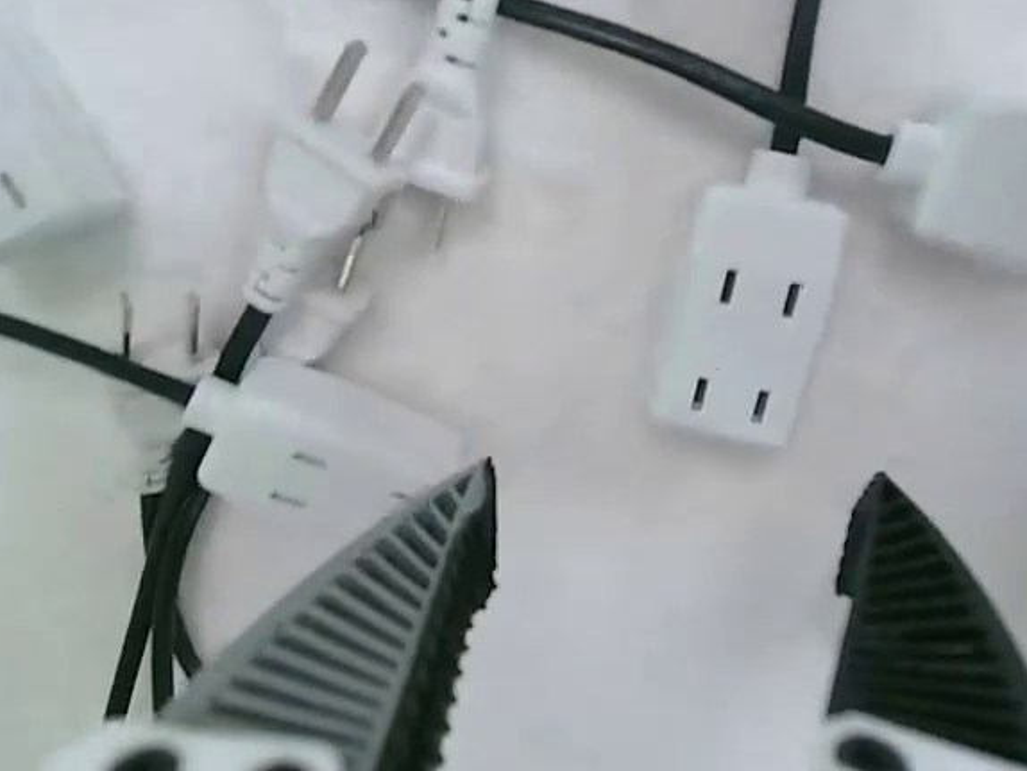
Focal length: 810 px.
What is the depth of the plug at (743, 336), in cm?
16.9
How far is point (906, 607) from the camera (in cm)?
9.5
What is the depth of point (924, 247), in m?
0.168
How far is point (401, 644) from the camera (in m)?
0.092
